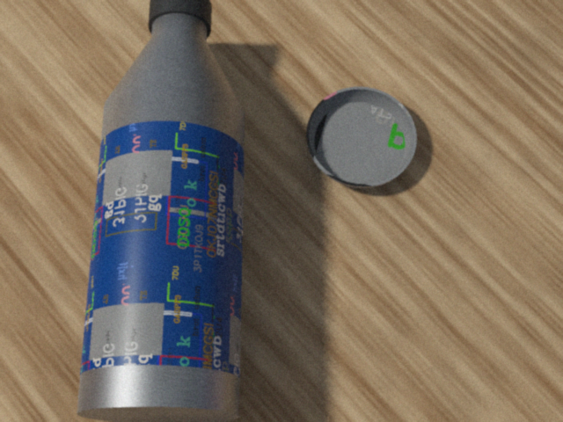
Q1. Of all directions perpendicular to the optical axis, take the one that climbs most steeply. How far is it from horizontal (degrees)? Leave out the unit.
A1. 20

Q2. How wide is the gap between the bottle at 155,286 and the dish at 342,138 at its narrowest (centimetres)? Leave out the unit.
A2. 3.3

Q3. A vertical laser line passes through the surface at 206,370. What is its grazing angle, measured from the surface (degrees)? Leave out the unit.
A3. 52

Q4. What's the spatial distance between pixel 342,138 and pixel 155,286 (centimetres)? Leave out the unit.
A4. 13.7

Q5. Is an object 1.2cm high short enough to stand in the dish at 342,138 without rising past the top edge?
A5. Nope

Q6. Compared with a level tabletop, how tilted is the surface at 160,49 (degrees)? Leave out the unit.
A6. 30

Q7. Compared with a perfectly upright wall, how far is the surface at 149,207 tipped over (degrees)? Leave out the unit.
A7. 83

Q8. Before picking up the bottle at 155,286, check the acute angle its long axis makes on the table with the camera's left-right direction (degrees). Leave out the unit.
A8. 90

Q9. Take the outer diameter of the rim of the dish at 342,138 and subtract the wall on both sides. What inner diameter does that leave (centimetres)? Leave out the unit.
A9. 5.1

